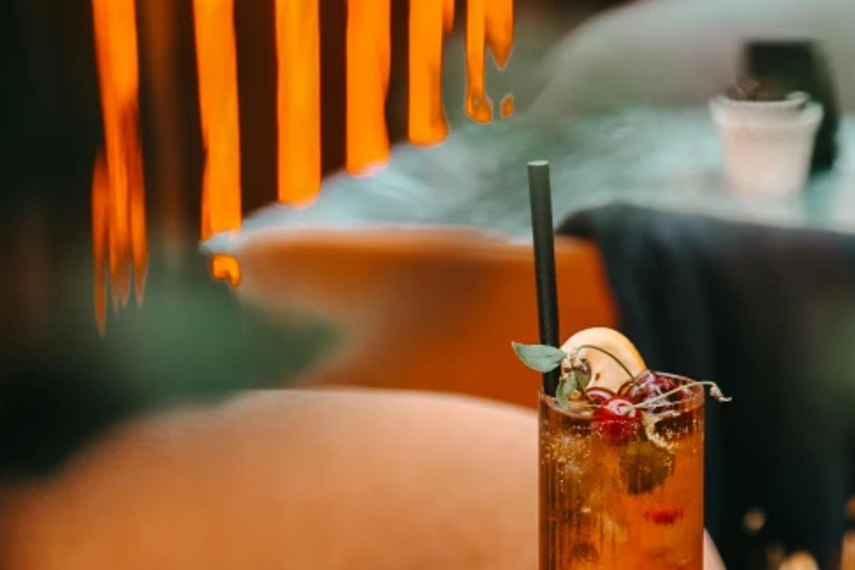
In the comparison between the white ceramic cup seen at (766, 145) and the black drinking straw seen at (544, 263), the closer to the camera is the black drinking straw.
